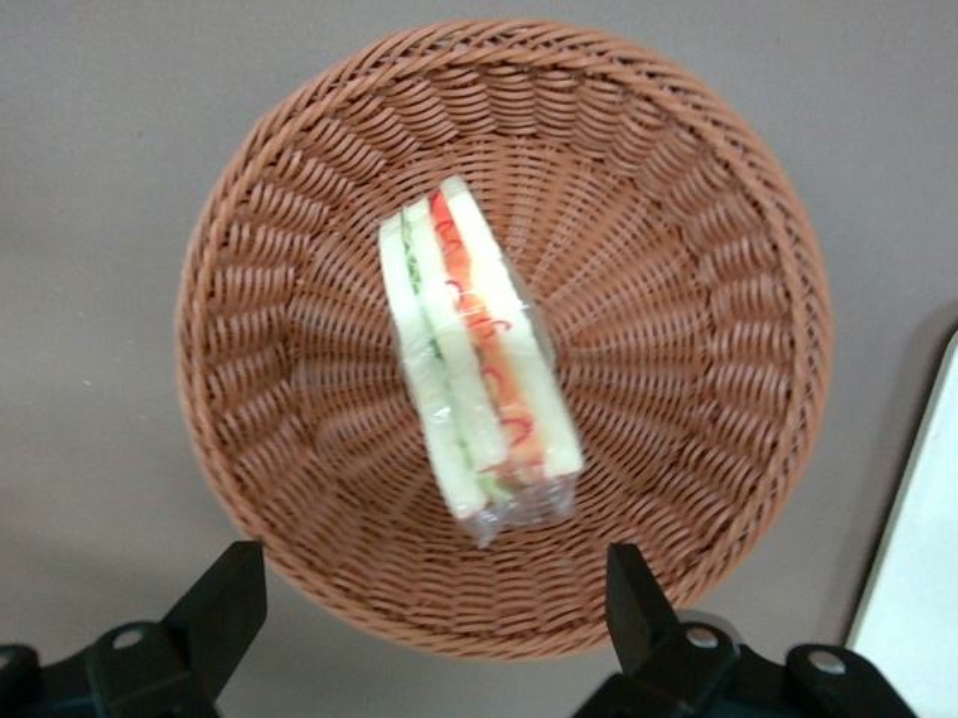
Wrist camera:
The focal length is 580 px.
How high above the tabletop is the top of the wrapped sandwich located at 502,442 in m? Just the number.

0.13

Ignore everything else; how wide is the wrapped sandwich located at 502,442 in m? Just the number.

0.05

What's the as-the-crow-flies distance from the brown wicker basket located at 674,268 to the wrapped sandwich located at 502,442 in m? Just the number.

0.15

